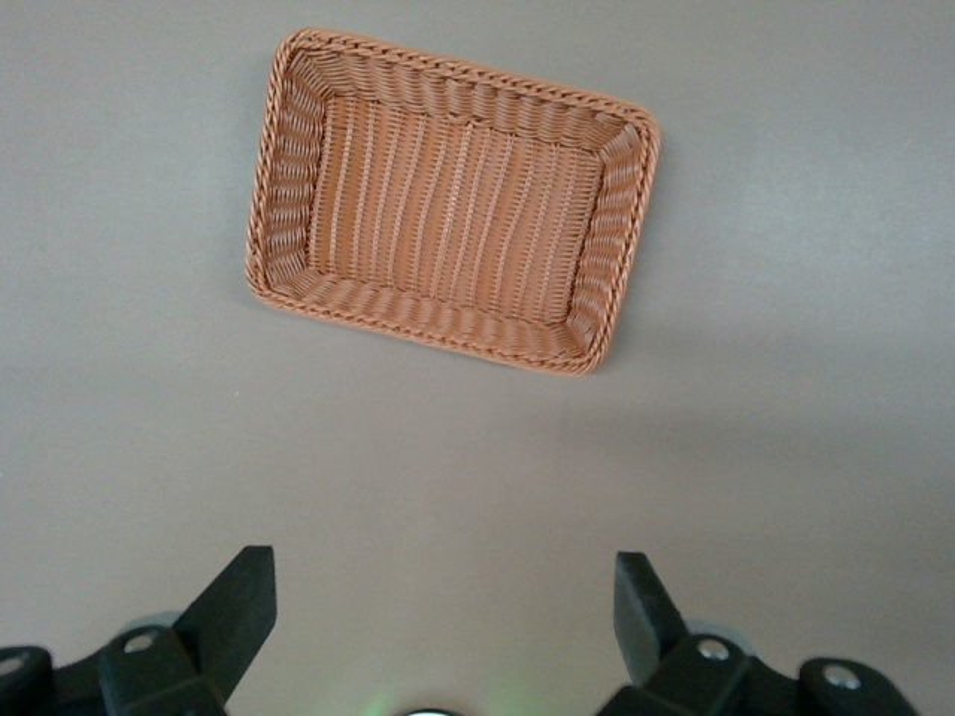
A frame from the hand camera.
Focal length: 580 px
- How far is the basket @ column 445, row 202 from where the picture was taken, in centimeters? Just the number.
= 57.2
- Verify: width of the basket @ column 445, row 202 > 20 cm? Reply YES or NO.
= YES.
